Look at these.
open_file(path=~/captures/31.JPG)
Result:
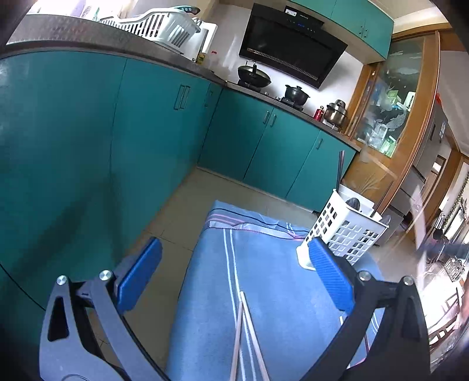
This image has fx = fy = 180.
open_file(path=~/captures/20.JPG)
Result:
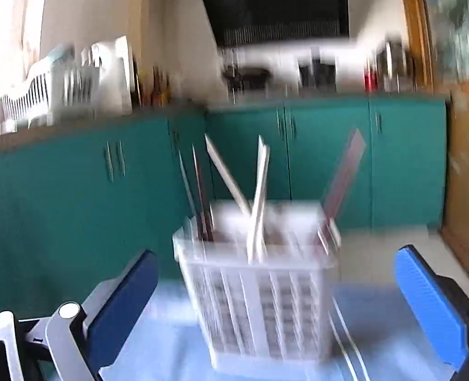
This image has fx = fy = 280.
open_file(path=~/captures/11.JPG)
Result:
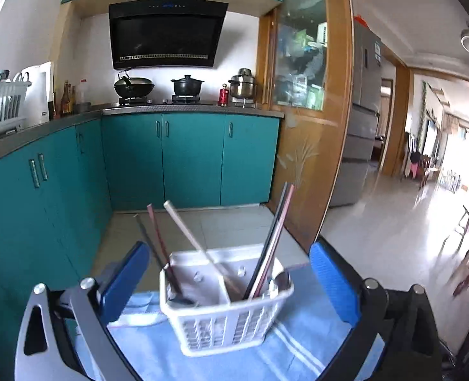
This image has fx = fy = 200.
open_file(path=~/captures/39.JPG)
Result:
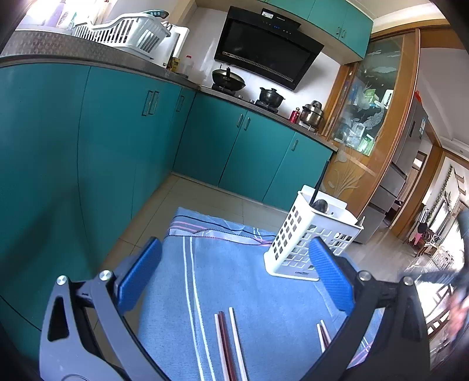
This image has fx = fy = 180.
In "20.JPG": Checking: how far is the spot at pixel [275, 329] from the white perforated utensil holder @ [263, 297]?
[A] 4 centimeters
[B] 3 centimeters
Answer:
A
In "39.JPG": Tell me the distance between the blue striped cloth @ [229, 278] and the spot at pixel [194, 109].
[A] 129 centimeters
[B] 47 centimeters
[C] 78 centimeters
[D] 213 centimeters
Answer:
A
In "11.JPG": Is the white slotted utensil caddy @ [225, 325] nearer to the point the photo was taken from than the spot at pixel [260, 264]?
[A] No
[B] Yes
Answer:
B
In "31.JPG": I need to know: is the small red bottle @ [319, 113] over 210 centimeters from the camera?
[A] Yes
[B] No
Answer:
B
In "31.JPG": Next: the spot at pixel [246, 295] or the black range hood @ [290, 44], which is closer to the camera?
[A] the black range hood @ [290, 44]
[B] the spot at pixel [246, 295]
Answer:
B
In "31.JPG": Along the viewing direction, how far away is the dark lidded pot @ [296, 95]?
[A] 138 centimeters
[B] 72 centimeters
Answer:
A
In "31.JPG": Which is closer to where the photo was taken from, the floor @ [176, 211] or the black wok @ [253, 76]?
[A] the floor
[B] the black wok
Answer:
A
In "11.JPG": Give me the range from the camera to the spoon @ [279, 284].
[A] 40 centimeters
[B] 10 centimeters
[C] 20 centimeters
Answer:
C
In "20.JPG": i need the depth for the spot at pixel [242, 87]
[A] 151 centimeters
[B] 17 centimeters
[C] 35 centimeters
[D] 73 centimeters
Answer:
A
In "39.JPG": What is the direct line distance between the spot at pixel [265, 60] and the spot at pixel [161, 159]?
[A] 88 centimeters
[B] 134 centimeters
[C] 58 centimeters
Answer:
B
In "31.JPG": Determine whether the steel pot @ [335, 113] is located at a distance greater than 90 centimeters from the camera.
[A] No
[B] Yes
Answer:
B
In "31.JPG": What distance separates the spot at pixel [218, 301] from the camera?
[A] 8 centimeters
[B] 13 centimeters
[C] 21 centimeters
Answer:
C
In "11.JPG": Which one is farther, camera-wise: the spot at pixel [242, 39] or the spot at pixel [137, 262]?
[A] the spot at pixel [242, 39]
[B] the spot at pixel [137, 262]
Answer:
A
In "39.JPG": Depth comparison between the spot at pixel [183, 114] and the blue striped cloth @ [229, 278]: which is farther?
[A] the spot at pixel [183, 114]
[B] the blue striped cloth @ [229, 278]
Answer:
A
